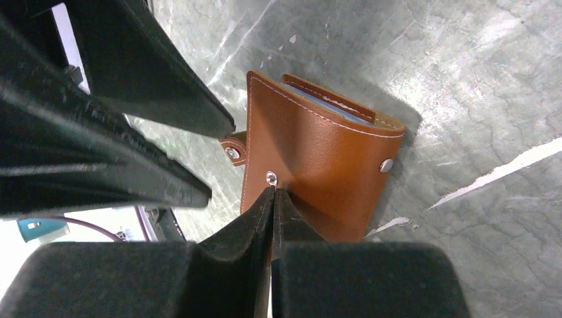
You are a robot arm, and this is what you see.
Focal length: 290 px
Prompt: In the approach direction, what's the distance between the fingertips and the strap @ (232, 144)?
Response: roughly 3.2 centimeters

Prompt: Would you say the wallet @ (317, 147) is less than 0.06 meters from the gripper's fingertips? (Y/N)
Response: Y

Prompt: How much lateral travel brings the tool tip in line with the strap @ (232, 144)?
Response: left: 2.5 centimeters

